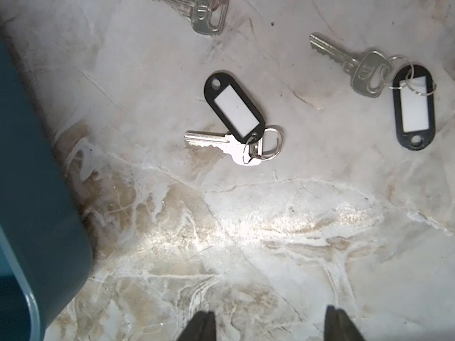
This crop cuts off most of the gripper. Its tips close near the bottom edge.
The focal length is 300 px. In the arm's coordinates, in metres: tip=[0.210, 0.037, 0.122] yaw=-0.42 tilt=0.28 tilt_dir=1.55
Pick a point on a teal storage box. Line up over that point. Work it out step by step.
Teal storage box: pixel (2, 166)
Going straight down, the gripper lands at: (292, 200)
Error right in the image ≈ -0.154 m
Error up in the image ≈ 0.030 m
Image right, in the arm's axes = (cos(yaw), sin(yaw)) = (cos(-0.42), sin(-0.42)) = (0.913, -0.408)
Image up, in the arm's axes = (-sin(yaw), cos(yaw)) = (0.408, 0.913)
Move = error right × image right + error up × image up = -0.154 × (0.913, -0.408) + 0.030 × (0.408, 0.913) = (-0.128, 0.090) m
Target = tip + move = (0.210, 0.037) + (-0.128, 0.090) = (0.082, 0.127) m
Length of the move = √((-0.128)² + 0.090²) = 0.156 m
Lined up before moving (within 0.02 m)? 0.156 ≥ 0.02, so no
